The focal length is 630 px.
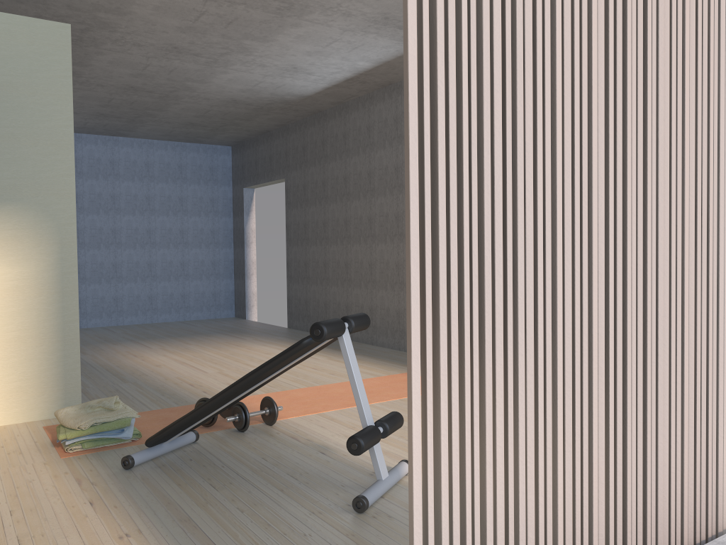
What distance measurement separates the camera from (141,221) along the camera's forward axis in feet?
30.9

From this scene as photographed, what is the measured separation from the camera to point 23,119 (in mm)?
3885

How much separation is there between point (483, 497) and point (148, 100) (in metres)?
6.82

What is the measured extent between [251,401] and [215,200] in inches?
244

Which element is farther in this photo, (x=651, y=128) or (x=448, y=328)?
(x=651, y=128)

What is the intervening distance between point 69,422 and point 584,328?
2.91 m

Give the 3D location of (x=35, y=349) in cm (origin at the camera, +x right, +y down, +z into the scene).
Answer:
(-205, 48, 395)

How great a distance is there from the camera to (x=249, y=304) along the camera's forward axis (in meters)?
9.91

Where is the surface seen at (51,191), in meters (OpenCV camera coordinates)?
(-1.97, -0.51, 3.98)

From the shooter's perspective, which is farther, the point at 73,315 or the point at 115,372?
the point at 115,372

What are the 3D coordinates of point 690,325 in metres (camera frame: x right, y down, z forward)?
(0.85, 0.14, 1.62)

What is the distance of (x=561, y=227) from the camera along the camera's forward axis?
1.33 m

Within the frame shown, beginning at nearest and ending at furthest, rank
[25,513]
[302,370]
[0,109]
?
[25,513], [0,109], [302,370]

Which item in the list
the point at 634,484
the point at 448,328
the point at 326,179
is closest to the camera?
the point at 448,328

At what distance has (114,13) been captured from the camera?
4516 mm

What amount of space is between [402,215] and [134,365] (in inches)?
117

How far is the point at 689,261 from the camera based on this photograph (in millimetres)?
1619

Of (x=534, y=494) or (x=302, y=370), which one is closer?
(x=534, y=494)

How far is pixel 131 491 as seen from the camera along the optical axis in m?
2.75

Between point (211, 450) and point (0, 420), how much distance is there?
4.99 feet

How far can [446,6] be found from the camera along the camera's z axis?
1.17m

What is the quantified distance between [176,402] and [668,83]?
3.77 m

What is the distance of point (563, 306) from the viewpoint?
136cm
